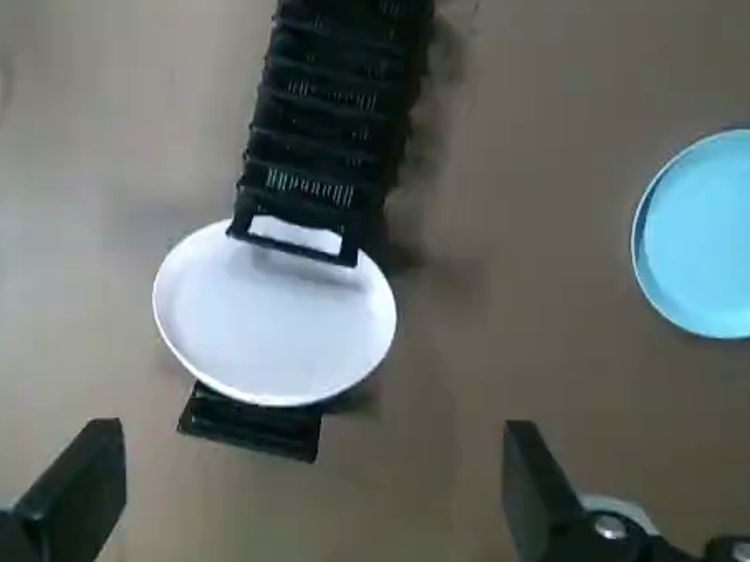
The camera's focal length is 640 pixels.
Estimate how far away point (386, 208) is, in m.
0.569
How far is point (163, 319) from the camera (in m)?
0.457
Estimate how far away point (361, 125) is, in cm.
52.4
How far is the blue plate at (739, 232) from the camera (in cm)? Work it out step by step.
Physical size ≈ 18.6 cm
Edge pixels: (739, 130), (739, 337)
Apparent size = 337 - 130 = 207 px
Distance from the camera = focal length * physical size / apparent size = 640 * 18.6 / 207 = 57.5 cm
